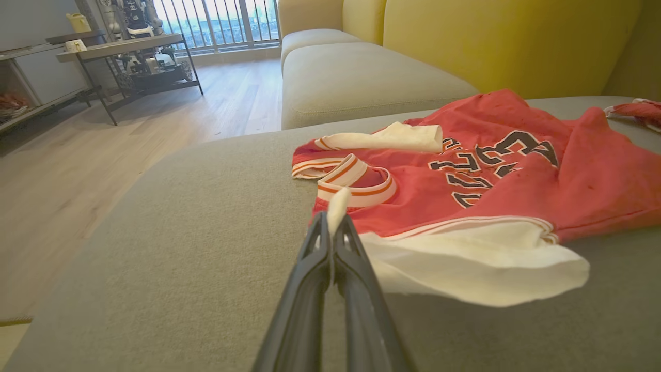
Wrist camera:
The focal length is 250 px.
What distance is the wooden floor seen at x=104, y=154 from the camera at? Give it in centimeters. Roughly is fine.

Approximately 129 cm

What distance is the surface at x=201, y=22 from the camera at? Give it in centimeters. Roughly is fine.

Approximately 297 cm

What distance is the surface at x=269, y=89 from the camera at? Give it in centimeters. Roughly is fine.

Approximately 200 cm

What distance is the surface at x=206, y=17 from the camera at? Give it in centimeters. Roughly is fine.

Approximately 295 cm

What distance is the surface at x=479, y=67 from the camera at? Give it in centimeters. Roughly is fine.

Approximately 71 cm

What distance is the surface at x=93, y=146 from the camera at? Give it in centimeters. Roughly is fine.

Approximately 137 cm

